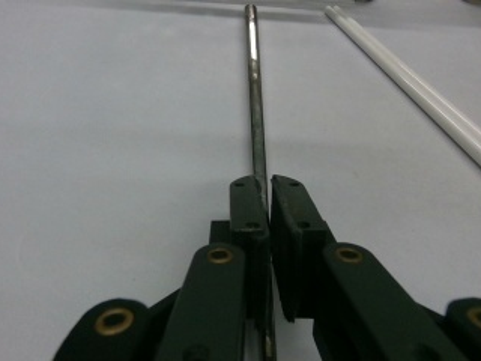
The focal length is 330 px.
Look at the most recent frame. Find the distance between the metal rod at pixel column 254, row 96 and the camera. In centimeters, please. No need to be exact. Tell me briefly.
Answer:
Estimated at 14 cm.
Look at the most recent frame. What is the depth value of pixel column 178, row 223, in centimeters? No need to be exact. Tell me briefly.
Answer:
Around 11 cm.
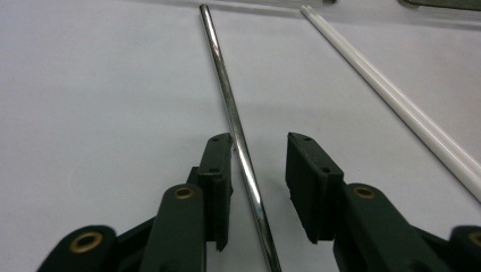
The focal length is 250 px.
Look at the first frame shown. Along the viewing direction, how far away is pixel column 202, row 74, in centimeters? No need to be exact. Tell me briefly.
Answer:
Approximately 15 cm.
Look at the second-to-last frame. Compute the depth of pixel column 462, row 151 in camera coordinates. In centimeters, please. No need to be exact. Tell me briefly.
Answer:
Roughly 14 cm from the viewpoint.
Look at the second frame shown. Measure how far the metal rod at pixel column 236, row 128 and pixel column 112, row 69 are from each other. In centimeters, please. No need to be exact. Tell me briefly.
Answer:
The distance is about 8 cm.
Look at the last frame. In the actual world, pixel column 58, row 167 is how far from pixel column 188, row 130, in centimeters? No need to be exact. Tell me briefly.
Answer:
Looks like 6 cm.
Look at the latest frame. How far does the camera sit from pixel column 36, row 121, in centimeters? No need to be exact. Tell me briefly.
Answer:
The depth is 12 cm.
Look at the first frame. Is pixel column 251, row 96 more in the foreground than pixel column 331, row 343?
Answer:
No
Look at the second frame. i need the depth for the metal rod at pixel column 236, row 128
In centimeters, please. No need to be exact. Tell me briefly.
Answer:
I'd say 13 cm.
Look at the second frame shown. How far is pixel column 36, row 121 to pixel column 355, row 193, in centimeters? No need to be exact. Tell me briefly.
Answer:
Around 14 cm, point to point.
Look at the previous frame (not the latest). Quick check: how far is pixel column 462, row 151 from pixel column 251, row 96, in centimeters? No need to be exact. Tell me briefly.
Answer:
Roughly 9 cm.
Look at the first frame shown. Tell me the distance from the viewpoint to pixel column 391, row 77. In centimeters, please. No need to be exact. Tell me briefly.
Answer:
16 cm from the camera.
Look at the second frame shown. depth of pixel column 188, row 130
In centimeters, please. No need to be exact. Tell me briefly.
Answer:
Close to 12 cm.
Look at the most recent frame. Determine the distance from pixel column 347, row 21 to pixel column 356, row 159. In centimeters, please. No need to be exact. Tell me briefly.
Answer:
Around 12 cm.
